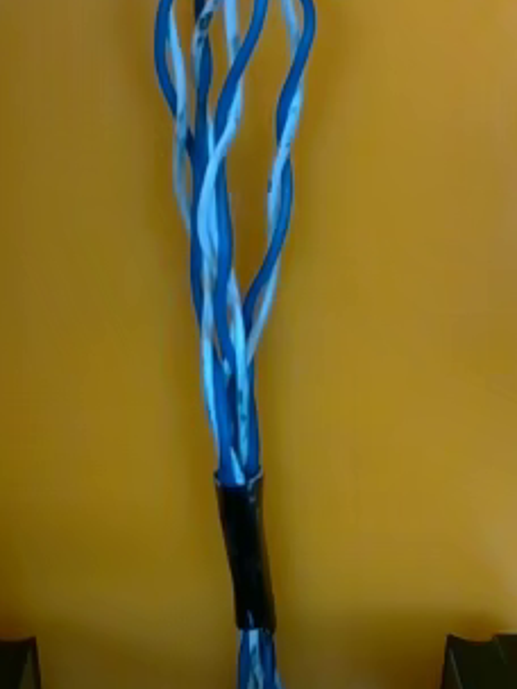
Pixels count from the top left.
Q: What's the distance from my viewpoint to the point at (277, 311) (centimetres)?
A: 9.9 cm
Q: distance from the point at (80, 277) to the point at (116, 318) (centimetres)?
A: 0.6 cm
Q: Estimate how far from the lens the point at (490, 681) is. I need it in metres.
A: 0.102 m
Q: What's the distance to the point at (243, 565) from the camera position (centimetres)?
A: 10.3 cm
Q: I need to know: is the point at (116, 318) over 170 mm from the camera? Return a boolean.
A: false
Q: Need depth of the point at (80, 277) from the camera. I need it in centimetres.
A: 9.8 cm
